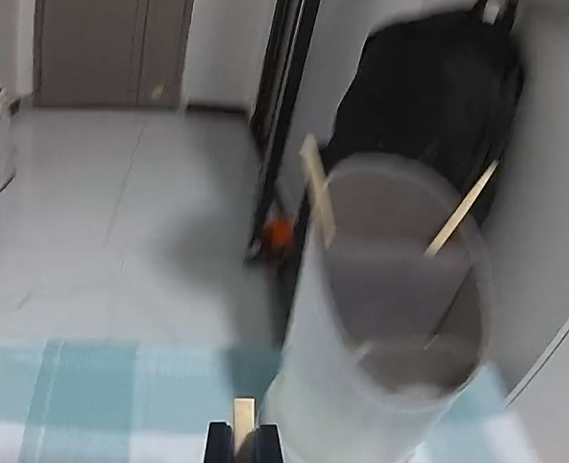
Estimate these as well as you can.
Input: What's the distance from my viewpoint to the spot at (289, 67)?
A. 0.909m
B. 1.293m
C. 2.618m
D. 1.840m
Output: A
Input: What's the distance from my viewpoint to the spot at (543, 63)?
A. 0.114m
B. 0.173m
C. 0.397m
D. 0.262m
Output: C
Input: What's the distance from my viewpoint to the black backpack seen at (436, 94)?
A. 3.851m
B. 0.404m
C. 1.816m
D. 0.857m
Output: B
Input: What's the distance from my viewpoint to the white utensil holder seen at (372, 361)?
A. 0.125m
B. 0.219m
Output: B
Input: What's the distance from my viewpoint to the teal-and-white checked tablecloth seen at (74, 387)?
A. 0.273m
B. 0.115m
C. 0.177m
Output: A
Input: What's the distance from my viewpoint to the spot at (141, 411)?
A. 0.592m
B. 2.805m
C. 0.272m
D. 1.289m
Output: C
